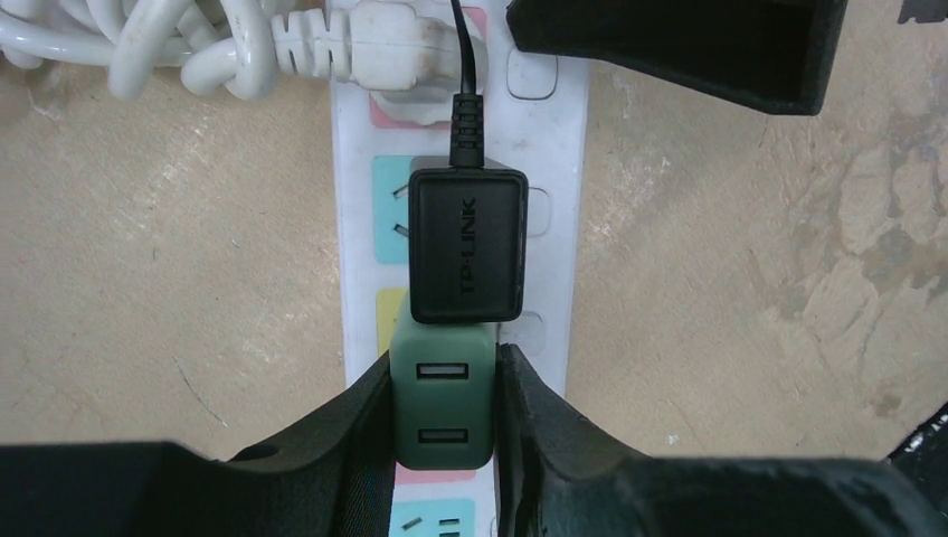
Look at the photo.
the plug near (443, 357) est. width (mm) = 24
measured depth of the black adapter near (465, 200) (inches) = 4.1
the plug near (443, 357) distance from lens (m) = 0.116
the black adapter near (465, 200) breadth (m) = 0.026
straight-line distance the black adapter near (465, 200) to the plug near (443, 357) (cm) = 3.8
